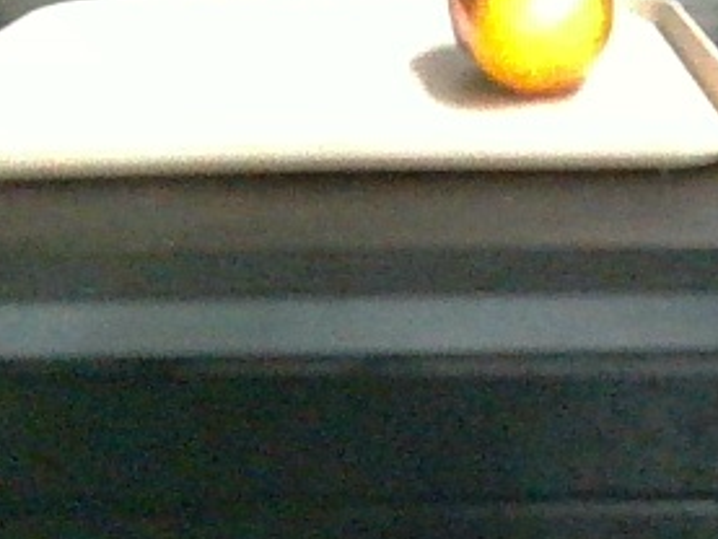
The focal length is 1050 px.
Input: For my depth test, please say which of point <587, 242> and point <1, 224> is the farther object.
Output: point <1, 224>
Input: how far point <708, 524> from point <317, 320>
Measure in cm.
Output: 13.4
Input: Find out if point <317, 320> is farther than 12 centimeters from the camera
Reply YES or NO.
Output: YES
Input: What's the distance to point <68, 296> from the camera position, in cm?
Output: 29.9
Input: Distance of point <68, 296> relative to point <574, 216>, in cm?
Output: 14.3
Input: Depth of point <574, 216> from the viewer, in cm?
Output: 29.7
